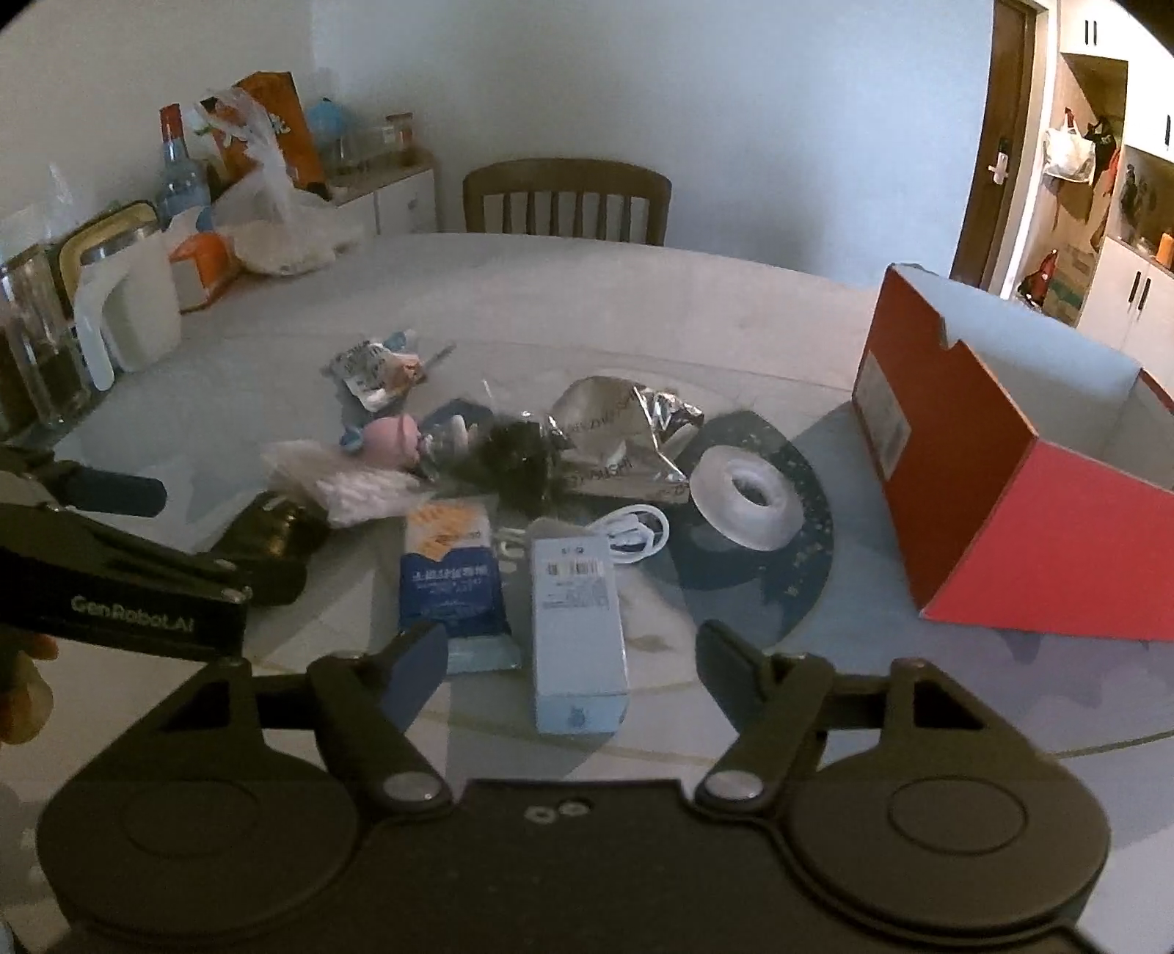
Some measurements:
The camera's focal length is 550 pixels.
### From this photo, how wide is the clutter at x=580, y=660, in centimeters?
3.0

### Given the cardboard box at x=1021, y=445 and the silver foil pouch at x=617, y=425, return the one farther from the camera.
silver foil pouch

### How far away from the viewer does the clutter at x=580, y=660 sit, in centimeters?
17.0

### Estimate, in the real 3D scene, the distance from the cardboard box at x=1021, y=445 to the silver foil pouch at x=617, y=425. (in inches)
7.5

